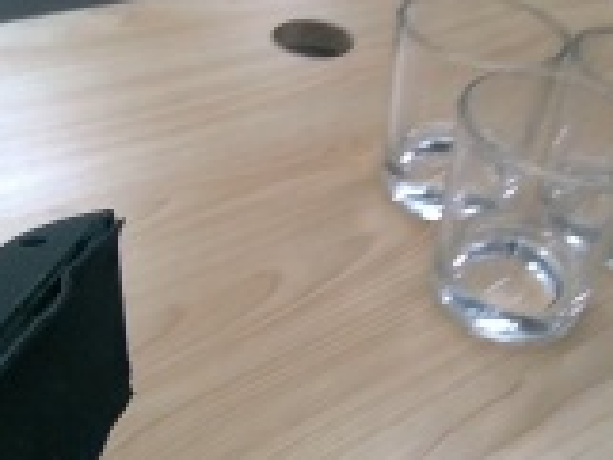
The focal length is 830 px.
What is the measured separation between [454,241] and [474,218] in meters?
0.017

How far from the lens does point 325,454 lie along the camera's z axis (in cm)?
27.5

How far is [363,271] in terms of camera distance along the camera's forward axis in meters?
0.344

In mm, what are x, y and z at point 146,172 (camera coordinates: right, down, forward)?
(-72, -26, 383)

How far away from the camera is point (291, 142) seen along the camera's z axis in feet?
1.355

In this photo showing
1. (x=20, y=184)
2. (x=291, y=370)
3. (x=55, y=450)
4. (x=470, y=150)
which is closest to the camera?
(x=55, y=450)

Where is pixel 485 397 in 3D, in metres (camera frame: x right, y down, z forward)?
(0.066, 0.061, 0.299)

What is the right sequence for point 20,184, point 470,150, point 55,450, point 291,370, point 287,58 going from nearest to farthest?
point 55,450 → point 470,150 → point 291,370 → point 20,184 → point 287,58

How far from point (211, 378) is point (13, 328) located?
0.734 feet

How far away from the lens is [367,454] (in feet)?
0.907

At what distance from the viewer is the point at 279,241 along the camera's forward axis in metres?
0.355

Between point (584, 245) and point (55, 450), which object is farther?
point (584, 245)

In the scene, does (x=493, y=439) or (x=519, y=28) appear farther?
(x=519, y=28)

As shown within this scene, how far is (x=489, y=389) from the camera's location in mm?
301

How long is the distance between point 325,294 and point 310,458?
3.01 inches

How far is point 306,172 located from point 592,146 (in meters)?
0.133

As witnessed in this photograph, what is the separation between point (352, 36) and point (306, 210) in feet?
0.575

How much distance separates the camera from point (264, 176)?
389 millimetres

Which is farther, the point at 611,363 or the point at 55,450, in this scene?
the point at 611,363

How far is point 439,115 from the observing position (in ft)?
1.118

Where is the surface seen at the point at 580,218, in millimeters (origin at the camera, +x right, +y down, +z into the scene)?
(94, -4, 275)

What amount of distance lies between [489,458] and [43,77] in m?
0.297

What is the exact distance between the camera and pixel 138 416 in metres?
0.281
